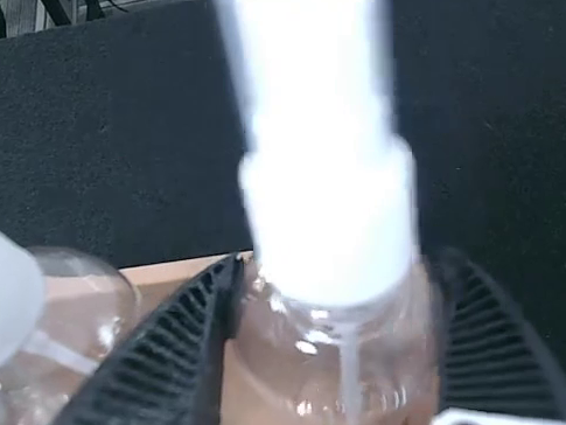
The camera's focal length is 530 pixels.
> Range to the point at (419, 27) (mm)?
283
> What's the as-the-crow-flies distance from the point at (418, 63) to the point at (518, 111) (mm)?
56
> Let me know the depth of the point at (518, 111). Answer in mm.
253
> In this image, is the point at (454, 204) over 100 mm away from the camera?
Yes.
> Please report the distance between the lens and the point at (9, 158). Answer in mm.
255
